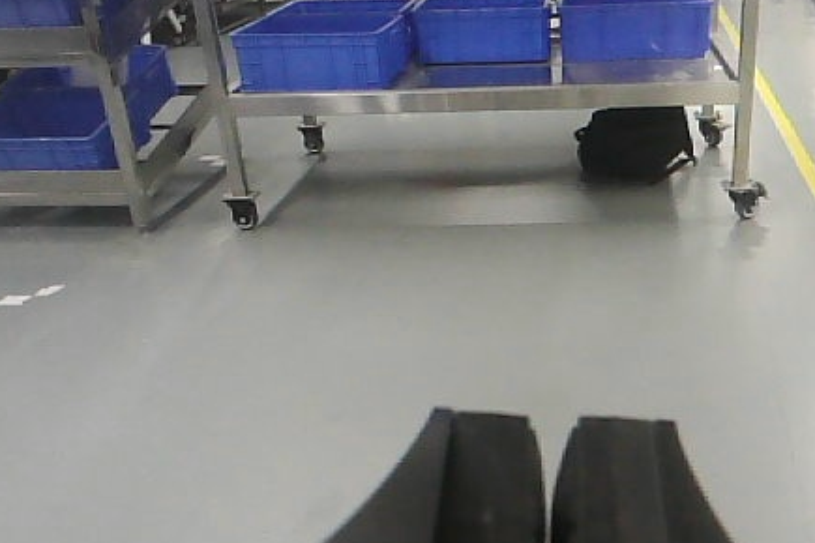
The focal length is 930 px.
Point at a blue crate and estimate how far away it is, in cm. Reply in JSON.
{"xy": [607, 25], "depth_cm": 275.6}
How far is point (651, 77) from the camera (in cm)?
254.7
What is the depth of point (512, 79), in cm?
262.2
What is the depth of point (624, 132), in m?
2.869
